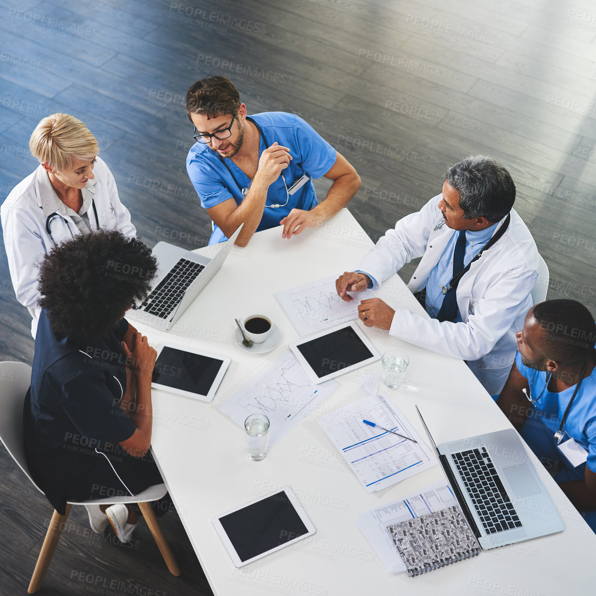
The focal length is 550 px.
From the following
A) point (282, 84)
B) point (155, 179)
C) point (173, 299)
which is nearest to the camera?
point (173, 299)

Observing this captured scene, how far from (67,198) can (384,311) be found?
1.44 meters

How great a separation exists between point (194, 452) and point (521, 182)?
3.38m

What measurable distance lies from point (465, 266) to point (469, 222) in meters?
0.21

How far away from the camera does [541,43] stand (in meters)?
5.27

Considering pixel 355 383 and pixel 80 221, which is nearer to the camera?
pixel 355 383

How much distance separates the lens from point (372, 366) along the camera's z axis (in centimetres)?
199

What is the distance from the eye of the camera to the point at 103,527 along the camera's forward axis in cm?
237

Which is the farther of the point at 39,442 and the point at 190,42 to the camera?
the point at 190,42

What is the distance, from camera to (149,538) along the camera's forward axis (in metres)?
2.40

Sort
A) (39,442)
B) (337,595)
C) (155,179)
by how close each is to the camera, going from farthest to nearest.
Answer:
(155,179)
(39,442)
(337,595)

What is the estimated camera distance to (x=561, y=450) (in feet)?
6.47

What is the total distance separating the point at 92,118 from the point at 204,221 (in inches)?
56.8

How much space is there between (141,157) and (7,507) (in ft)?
8.45

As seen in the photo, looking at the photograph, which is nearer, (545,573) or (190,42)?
(545,573)

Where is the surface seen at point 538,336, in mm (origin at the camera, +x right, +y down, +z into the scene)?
(801, 128, 1822)

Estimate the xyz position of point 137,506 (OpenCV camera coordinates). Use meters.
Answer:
(-0.64, 0.83, 2.18)

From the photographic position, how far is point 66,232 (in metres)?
2.29

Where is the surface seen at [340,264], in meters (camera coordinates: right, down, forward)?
(0.18, -0.15, 2.35)

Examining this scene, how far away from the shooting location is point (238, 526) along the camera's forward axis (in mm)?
1584

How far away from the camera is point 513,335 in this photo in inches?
88.4

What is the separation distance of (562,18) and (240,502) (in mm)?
5960

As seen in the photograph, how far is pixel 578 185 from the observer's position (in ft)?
13.6
